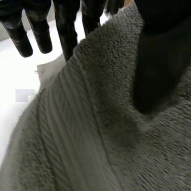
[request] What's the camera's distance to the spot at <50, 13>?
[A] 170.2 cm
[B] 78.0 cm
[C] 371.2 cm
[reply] B
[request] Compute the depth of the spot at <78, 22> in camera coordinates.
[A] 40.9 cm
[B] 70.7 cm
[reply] B
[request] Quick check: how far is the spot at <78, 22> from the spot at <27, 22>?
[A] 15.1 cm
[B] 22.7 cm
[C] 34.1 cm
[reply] B
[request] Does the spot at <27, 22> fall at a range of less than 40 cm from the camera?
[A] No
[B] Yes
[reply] A
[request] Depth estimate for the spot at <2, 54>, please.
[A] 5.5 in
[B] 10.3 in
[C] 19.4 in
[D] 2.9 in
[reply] C
